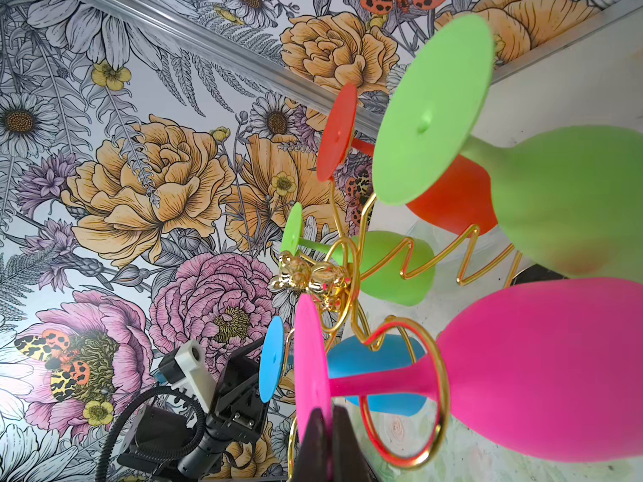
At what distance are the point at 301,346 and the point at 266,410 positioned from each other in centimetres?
28.6

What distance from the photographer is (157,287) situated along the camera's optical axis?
0.684m

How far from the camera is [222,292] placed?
28.90 inches

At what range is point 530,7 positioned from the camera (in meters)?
0.412

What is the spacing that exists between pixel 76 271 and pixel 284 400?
588 millimetres

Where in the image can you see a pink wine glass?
(568,374)

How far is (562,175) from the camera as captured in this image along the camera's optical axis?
13.5 centimetres

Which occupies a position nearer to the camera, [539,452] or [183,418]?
[539,452]

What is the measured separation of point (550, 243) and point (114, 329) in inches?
31.89

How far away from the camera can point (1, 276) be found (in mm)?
590

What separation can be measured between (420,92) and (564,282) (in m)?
0.104

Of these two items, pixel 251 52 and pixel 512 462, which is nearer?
pixel 512 462

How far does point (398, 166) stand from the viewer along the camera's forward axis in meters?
0.137

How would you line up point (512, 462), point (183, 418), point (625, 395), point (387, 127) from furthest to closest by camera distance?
point (183, 418) > point (512, 462) > point (387, 127) > point (625, 395)

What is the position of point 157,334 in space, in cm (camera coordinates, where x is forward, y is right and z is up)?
(69.0, -39.6, -21.4)

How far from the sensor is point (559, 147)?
0.449 ft

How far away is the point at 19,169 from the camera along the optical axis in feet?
1.948

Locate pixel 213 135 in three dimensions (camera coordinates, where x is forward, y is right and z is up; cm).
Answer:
(70.7, -25.8, 23.3)
